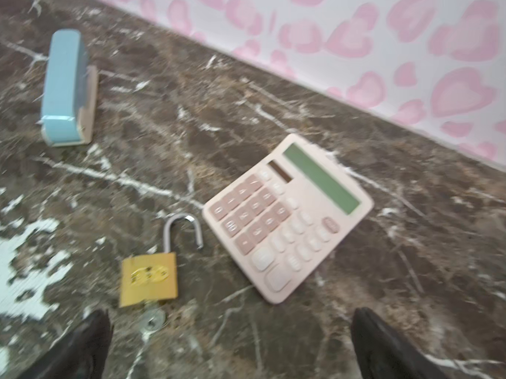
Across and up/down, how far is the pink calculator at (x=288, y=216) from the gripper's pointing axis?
Right: 6.3 cm / down: 6.0 cm.
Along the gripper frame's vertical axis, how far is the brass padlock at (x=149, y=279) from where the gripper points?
Down: 8.4 cm.
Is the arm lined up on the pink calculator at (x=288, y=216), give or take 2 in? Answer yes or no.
No.
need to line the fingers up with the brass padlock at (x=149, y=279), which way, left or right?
Left.
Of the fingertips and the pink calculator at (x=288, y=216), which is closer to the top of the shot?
The pink calculator at (x=288, y=216).
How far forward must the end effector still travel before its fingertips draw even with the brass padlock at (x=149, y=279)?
Roughly 9.9 cm.
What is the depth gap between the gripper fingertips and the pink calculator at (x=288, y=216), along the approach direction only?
Roughly 15.6 cm.
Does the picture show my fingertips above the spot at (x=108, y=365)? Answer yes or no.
Yes.
